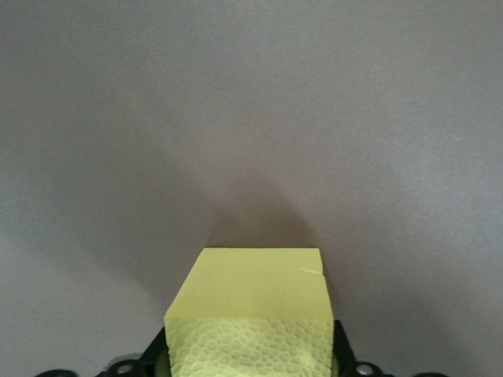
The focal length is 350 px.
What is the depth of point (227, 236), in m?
0.178
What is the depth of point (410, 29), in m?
0.147
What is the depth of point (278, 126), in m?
0.161
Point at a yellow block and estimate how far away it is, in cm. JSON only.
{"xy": [248, 320], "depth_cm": 12.4}
